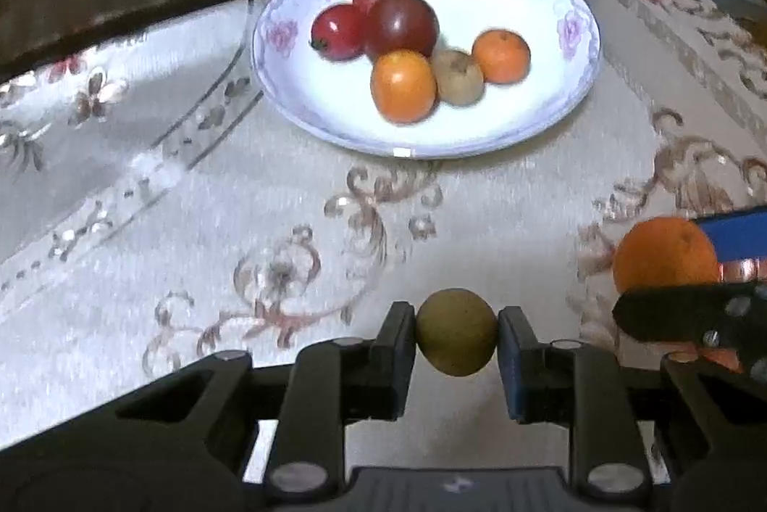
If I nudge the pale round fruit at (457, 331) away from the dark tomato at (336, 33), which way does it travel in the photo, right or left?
right
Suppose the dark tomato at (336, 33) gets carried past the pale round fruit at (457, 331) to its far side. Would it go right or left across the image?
right
